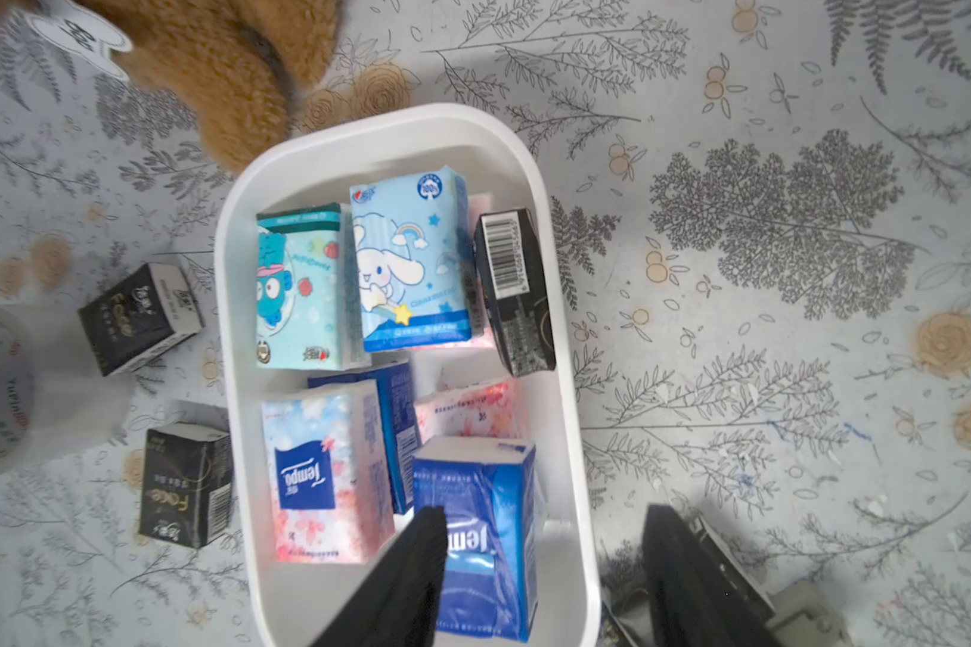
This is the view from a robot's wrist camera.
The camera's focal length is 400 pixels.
Compared to 5 cm, is the black packet at (508, 258) wider? Write 1 for yes and 0 for no. Answer: 0
